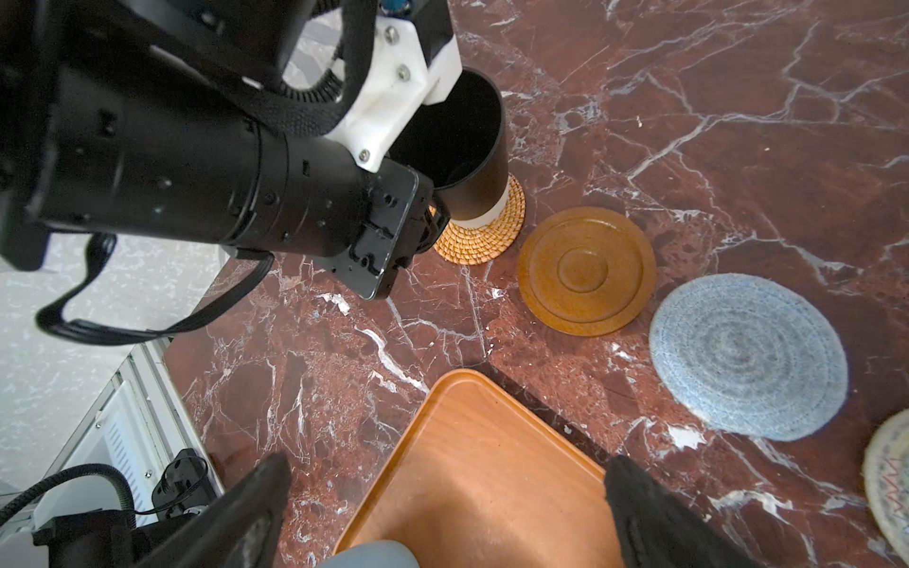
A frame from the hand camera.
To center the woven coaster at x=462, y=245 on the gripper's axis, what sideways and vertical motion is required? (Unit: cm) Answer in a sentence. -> The alignment correction needed for the woven coaster at x=462, y=245 in the gripper's own frame is 2.4 centimeters right and 2.6 centimeters down.
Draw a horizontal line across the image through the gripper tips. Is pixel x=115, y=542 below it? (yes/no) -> Yes.
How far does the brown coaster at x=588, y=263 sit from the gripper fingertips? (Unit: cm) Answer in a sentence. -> The distance from the fingertips to the brown coaster at x=588, y=263 is 23.4 centimeters.
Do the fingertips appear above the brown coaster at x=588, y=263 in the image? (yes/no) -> No.
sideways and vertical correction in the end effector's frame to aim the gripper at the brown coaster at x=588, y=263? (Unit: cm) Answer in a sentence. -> To line the gripper up with the brown coaster at x=588, y=263 in its own frame, it should move 13.0 centimeters right and 2.1 centimeters down.
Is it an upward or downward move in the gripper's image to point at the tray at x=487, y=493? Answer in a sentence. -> For pointing at the tray, the required shift in the wrist image is down.
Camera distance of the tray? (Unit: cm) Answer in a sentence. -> From the viewpoint of this photo, the tray is 26.1 centimeters away.
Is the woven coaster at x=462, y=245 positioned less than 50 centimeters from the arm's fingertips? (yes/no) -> yes
